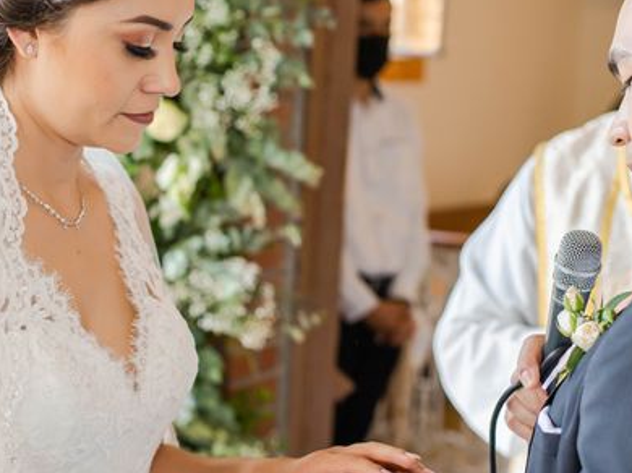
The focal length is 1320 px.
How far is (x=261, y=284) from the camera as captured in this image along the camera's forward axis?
3213mm

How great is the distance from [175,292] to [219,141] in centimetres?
36

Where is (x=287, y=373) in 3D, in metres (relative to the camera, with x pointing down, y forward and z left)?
(0.38, 3.62, 0.08)

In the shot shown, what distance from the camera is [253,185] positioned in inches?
121

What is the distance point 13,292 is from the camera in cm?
163

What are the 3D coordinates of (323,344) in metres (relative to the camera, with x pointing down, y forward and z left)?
(0.30, 3.69, -0.02)

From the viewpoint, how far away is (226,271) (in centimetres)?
300

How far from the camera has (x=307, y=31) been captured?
3.03m

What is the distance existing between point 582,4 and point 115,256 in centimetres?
724

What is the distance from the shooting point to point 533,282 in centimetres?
257

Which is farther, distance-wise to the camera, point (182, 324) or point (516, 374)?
point (182, 324)

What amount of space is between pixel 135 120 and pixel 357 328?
8.87 ft

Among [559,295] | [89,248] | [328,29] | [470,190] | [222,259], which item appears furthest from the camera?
[470,190]

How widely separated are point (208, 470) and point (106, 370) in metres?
0.30

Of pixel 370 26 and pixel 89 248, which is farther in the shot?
pixel 370 26

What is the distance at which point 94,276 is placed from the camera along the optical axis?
5.90 ft

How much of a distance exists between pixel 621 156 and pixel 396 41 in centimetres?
443

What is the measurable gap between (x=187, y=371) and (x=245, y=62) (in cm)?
131

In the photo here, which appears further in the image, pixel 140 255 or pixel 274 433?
pixel 274 433

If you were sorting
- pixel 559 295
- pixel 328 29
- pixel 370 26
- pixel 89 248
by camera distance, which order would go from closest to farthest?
pixel 559 295 < pixel 89 248 < pixel 328 29 < pixel 370 26

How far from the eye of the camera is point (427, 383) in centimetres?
591

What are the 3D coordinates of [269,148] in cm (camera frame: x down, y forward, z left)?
(-20, 305, 11)

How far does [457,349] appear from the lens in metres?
2.56
